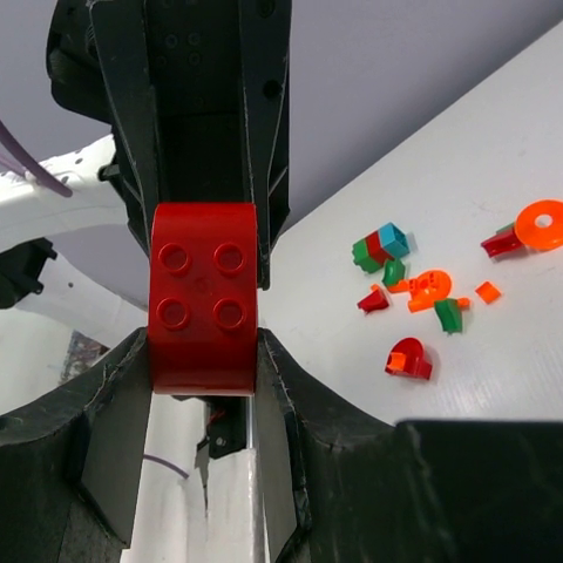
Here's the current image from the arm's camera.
If the gripper were directly over the red lego seen at (204, 243) but should be over the green brick seen at (360, 257), which way should it shift to correct the error, right or left? Return JSON.

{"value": "right"}

Drawing a vertical line through the red lego seen at (204, 243), how many of the green brick seen at (360, 257) and the red lego seen at (204, 243) lie strictly to its right in the picture: one or none? Return JSON.

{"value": "one"}

